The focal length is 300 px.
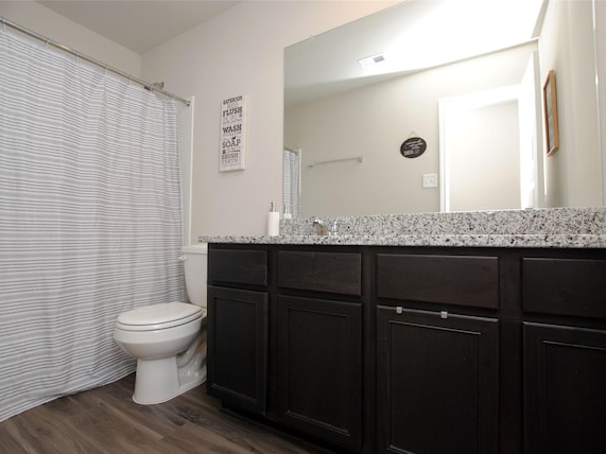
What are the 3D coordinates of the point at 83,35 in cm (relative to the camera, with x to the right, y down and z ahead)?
(-171, -149, 235)

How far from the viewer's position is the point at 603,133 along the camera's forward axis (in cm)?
107

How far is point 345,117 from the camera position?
168 centimetres

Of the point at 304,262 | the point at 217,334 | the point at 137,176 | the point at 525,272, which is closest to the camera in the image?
the point at 525,272

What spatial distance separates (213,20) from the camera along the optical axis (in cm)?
225

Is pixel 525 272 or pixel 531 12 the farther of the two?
pixel 531 12

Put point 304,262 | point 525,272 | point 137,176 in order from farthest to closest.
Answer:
point 137,176 > point 304,262 > point 525,272

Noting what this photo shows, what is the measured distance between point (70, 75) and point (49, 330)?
140 cm

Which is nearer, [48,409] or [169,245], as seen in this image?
[48,409]

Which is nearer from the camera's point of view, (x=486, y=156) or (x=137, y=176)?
(x=486, y=156)

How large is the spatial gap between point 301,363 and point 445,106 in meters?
1.30

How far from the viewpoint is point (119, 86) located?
193cm

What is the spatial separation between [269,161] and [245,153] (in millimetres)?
208

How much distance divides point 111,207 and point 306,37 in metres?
1.57

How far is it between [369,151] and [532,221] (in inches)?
30.8

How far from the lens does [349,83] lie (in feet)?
5.44

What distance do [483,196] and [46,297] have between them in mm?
2204

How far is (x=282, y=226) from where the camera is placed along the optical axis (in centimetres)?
181

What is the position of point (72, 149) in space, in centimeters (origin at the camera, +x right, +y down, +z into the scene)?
(-130, -44, 171)

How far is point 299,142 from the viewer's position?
5.99ft

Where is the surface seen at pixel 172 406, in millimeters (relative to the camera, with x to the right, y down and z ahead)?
(-658, 908, 1525)

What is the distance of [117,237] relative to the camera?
1887mm

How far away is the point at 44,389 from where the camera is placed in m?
1.55
